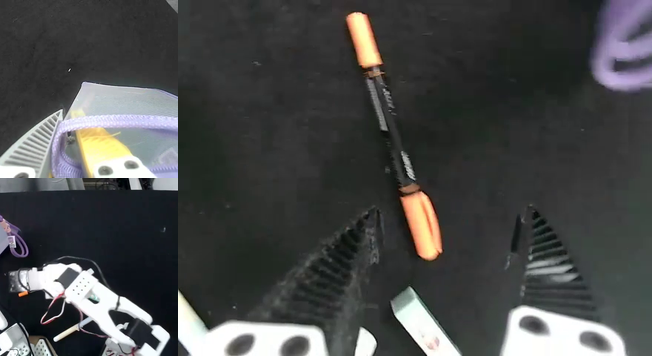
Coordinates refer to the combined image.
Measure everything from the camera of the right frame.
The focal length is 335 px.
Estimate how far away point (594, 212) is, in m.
0.263
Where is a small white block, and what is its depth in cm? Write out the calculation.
Pixel: (421, 326)
Opposite edges: (412, 337), (436, 320)
Apparent size = sqrt((436 - 412)^2 + (337 - 320)^2) = 29 px
Real size ≈ 1.8 cm
Distance = focal length * real size / apparent size = 335 * 1.8 / 29 = 20.8 cm
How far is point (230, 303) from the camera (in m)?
0.187
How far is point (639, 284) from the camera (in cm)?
29.3
